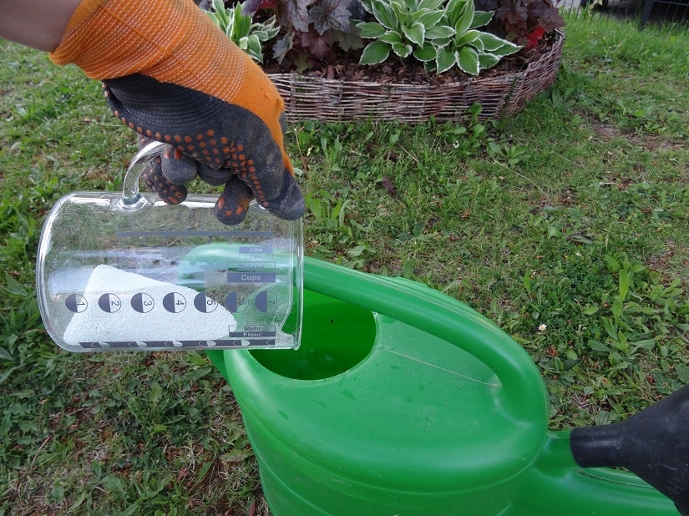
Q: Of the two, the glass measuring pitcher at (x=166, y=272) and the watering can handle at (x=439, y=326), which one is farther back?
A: The glass measuring pitcher.
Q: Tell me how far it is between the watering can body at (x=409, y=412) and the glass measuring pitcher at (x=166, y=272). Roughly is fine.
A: Close to 7 in.
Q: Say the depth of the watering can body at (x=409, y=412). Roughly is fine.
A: 17 in, roughly.
